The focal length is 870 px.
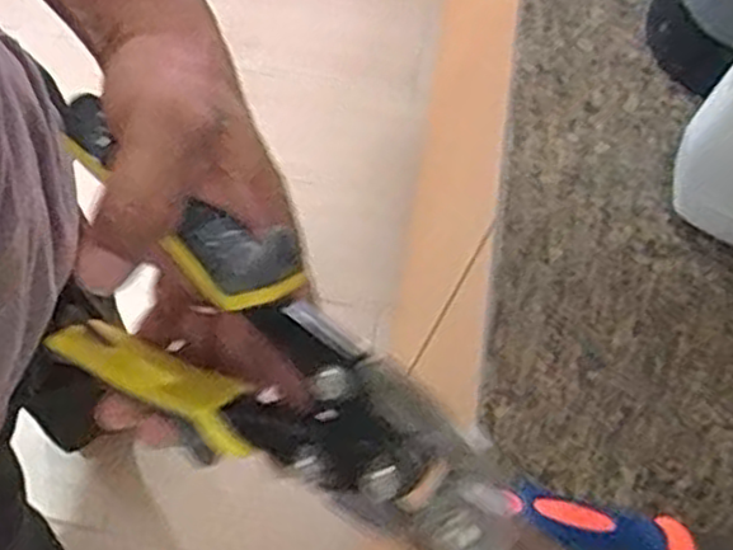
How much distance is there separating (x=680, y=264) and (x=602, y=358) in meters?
0.070

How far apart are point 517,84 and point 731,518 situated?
0.247m

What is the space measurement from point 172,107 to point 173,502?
1088 mm

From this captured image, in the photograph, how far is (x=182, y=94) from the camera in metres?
0.274

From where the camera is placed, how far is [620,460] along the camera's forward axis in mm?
446

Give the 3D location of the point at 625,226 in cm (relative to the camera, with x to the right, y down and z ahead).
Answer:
(13.7, -2.9, 49.1)

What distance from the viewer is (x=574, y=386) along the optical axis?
1.501 ft

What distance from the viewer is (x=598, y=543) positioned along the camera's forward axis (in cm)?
42.9

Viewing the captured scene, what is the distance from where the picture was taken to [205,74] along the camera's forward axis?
11.46 inches

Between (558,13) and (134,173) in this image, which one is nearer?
(134,173)

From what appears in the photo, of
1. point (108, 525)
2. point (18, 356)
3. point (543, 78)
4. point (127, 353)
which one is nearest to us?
point (127, 353)

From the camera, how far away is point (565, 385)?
0.458m

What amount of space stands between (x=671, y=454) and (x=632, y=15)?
258 mm

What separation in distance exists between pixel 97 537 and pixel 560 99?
990 millimetres

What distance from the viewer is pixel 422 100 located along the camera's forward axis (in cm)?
174.6

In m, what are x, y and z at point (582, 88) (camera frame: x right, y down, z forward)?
(0.125, -0.112, 0.520)

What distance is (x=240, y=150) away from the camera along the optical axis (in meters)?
0.288

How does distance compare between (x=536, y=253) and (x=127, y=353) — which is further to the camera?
(x=536, y=253)

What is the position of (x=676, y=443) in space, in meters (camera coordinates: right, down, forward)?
(0.144, 0.077, 0.452)

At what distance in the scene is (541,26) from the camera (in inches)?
21.09

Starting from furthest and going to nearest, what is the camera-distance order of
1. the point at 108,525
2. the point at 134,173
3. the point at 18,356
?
the point at 108,525 > the point at 18,356 > the point at 134,173

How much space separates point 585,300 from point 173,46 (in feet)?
0.884

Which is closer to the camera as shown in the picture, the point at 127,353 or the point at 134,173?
the point at 134,173
